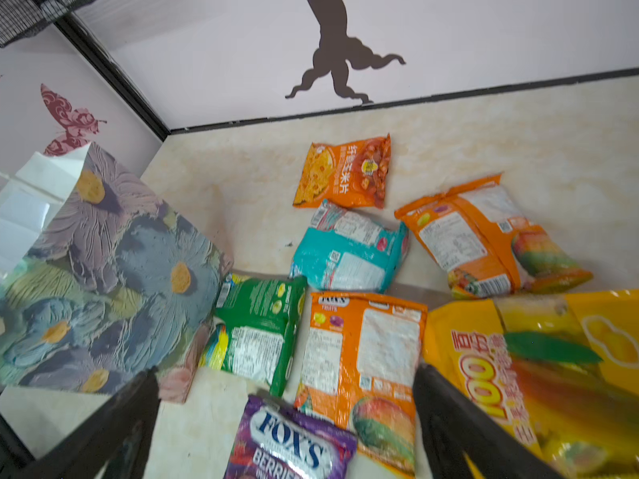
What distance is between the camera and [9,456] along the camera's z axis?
40.2 cm

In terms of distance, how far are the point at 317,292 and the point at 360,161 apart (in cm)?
21.4

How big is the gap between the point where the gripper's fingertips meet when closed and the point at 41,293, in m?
0.229

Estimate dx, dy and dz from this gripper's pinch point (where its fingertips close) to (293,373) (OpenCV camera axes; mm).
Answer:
(-22, 112, 252)

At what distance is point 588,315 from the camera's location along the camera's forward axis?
0.799ft

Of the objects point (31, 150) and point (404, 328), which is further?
point (31, 150)

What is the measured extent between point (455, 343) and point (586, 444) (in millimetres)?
89

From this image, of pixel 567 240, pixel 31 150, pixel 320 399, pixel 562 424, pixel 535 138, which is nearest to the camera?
pixel 562 424

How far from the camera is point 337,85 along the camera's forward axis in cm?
55.6

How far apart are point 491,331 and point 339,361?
144 millimetres

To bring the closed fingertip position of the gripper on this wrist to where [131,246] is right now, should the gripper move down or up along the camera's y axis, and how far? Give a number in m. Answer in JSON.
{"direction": "up", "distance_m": 0.039}

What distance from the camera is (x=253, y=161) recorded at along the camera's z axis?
57.1 cm

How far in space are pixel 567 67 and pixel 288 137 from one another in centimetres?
45.8

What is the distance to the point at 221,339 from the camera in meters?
0.359

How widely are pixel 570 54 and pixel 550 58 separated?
0.90 inches

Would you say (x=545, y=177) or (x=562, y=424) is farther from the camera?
(x=545, y=177)

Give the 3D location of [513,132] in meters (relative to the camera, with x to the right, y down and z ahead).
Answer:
(0.272, -0.145, 0.419)

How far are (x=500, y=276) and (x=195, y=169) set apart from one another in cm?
62.3

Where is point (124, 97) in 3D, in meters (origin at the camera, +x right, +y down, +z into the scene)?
(-0.547, -0.372, 0.673)

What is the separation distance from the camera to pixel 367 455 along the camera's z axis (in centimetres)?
27.9

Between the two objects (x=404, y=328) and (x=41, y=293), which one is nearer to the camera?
(x=41, y=293)

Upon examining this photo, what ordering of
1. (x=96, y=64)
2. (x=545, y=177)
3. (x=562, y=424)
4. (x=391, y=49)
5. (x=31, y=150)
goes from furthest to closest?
(x=96, y=64) > (x=31, y=150) > (x=391, y=49) > (x=545, y=177) > (x=562, y=424)

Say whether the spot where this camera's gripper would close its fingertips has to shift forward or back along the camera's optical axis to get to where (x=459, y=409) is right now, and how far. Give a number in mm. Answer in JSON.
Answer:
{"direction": "back", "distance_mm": 17}

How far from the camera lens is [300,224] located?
453 mm

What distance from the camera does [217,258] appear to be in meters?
0.413

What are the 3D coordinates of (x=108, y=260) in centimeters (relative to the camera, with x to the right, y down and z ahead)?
(-20.4, 1.9, 23.6)

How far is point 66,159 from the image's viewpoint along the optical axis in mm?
253
